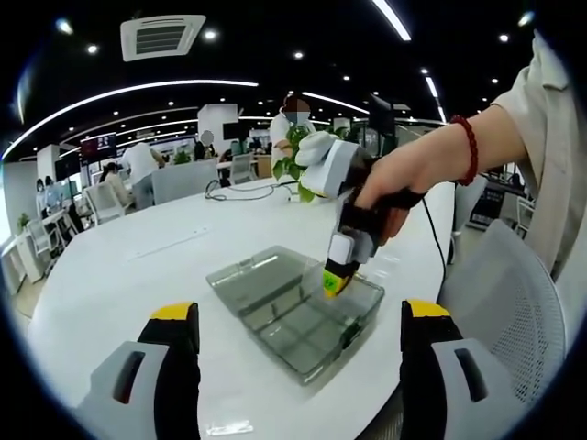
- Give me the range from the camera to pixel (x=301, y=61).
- 3264 millimeters
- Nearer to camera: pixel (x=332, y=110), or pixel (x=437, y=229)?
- pixel (x=437, y=229)
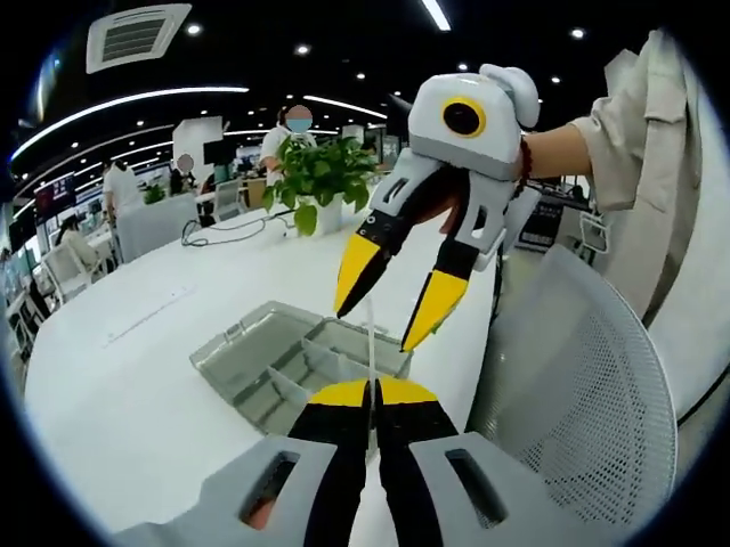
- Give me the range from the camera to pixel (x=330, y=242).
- 668 millimeters
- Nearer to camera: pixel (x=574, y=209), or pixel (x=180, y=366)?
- pixel (x=180, y=366)
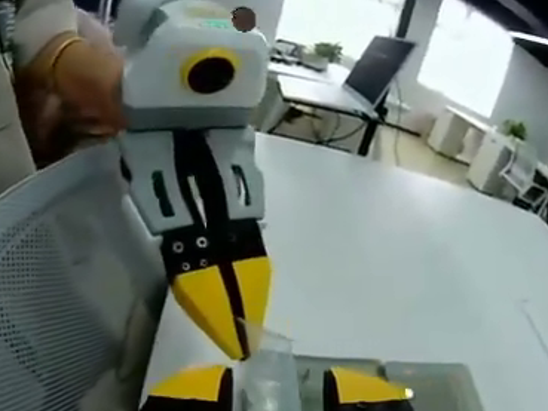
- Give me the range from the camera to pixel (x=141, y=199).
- 142 millimeters
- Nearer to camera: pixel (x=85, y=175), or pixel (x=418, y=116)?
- pixel (x=85, y=175)
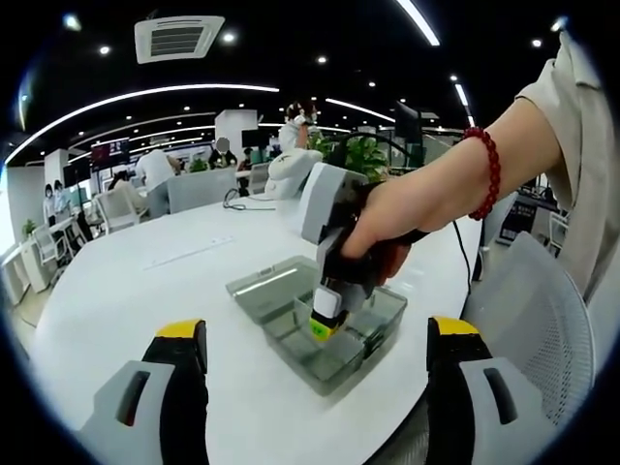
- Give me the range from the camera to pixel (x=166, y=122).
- 4173 millimeters
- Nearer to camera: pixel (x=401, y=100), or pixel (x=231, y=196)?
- pixel (x=231, y=196)
